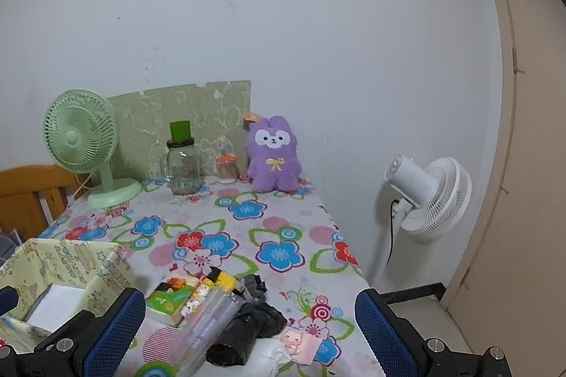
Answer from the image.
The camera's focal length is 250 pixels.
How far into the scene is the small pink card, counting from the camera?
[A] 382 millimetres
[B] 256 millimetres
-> B
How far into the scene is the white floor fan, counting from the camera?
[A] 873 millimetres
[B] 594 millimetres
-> B
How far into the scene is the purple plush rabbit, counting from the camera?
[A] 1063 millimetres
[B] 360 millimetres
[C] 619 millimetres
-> C
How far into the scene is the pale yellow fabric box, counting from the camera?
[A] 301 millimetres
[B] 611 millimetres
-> A
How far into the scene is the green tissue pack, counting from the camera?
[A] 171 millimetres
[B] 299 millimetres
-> B
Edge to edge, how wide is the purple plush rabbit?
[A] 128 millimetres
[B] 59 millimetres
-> A
